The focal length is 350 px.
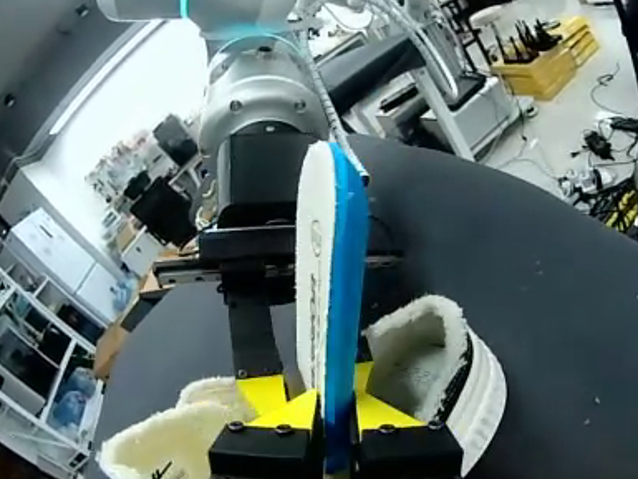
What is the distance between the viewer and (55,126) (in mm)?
3609

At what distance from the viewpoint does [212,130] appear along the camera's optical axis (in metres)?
0.223

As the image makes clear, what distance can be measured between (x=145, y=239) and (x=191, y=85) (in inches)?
82.83

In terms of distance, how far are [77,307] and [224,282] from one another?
4.173 metres

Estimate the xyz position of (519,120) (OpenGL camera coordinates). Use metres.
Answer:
(1.090, 0.683, -1.630)

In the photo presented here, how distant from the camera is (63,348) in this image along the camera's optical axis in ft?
9.042

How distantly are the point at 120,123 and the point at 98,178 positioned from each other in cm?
84.7

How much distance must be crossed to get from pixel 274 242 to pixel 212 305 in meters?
0.324

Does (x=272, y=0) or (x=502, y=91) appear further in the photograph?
(x=502, y=91)

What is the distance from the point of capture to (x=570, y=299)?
0.155 metres

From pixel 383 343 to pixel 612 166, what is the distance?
1.486 meters

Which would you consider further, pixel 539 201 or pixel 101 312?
pixel 101 312

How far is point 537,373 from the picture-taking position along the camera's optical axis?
141mm

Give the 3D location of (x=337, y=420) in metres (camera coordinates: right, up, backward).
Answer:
(0.005, -0.056, -0.098)

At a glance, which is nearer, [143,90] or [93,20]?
[93,20]

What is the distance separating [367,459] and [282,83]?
8.73 inches

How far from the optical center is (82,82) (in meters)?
3.450

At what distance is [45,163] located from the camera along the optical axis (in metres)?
3.893

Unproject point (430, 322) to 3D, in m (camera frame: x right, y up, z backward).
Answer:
(0.049, -0.036, -0.147)

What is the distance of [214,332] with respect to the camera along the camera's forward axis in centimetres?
40.0

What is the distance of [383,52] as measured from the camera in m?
1.167

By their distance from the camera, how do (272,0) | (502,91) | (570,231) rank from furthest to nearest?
(502,91) → (272,0) → (570,231)

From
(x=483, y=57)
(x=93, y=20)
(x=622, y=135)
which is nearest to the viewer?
(x=622, y=135)
